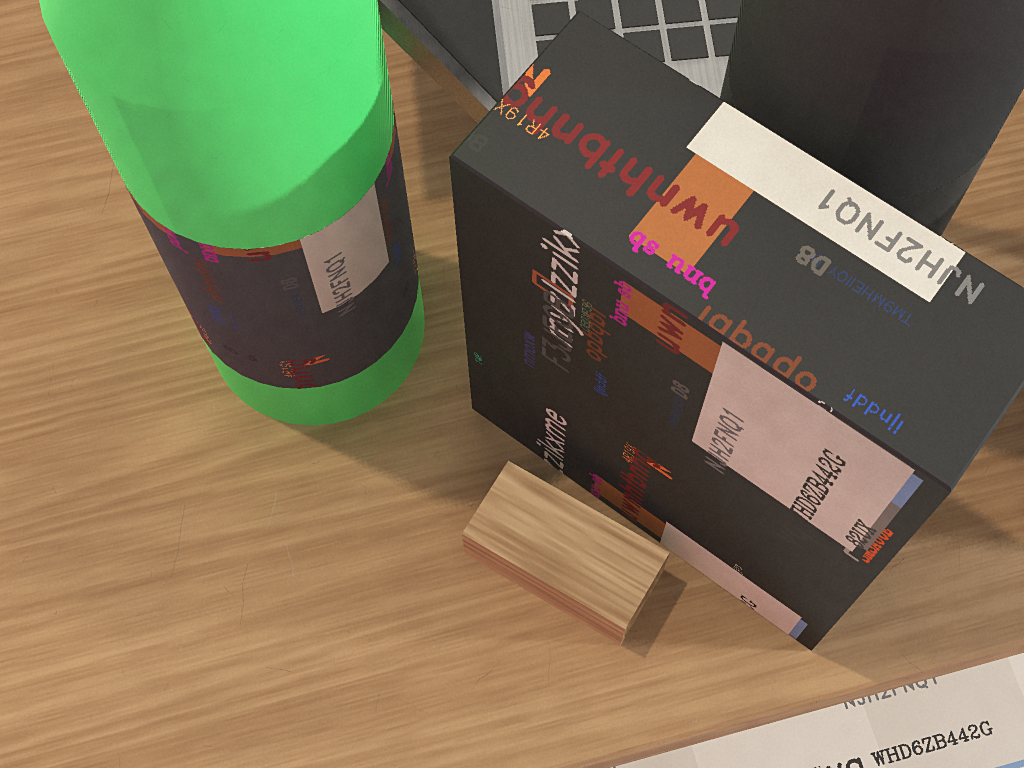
1. Which is at a greater distance from the camera, the spot at pixel (916, 363) or the block near (564, 552)?
The block near (564, 552).
2. If I'm looking through this camera, how far away is the spot at pixel (721, 191)? Round it. Spell it out.
Forty-one centimetres.
3. How much greater is the camera distance to the spot at pixel (604, 437) than to the spot at pixel (616, 163)? Round it. Spell it out.
Eleven centimetres.
4. Determine whether the spot at pixel (907, 111) is positioned farther from the camera than the spot at pixel (449, 12). (Y/N)
N.
5. The box near (720, 328) is how far from the camera? Round it. Spell it out.
Thirty-nine centimetres.
6. how far away is the spot at pixel (704, 594) from the camera in this shot
Round it. Spell it out.
Fifty-seven centimetres.
7. How far is the box near (720, 328) away from the block near (564, 552)? Round it. Spell it out.
Eighteen centimetres.
8. Measure how far the spot at pixel (704, 594) and the spot at pixel (721, 191) are from each other. Round it. Spell it out.
Twenty-one centimetres.
